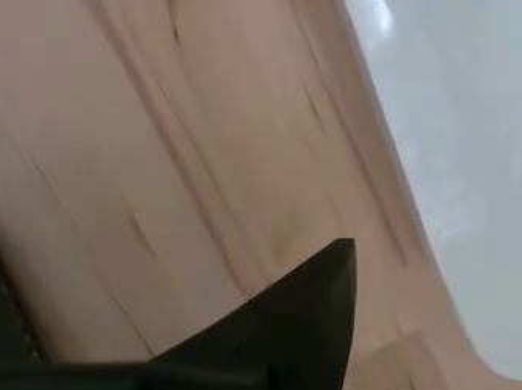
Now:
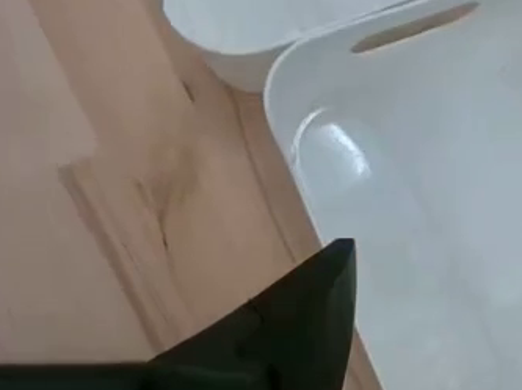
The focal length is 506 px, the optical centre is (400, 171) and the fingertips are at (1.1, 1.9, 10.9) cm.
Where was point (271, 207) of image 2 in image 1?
[295, 3]
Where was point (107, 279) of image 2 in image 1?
[114, 69]
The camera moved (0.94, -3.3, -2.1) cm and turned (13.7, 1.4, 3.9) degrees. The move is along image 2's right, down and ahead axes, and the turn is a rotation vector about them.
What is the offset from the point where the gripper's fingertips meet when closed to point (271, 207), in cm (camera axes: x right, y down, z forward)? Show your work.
Match in image 1: (295, 3)
Lens distortion: small
Corrected for the turn = (295, 3) rotated by (-13.7, -1.4, -3.9) degrees = (280, 137)
Parallax in y = 137 - 207 = -70 px
Pixels from centre = 137 - 171 = -34 px
Depth = (focal length · move down - pixels from centre · move ahead) / parallax = (506 · (-3.3) - (-34) · (-2.1)) / (-70) = (-1669.8 - 71.4) / (-70) = -1741.2 / (-70) = 24.9 cm
Right of the camera = (x - centre x) · depth / focal length = (271 - 400) · 24.9 / 506 = -6.3 cm
Down from the camera = (y - centre y) · depth / focal length = (207 - 171) · 24.9 / 506 = 1.8 cm
Offset = (right, down, depth) - fingertips = (-6.3, 1.8, 24.9) - (1.1, 1.9, 10.9) = (-7.4, -0.1, 14.0) cm
Between the fingers? no
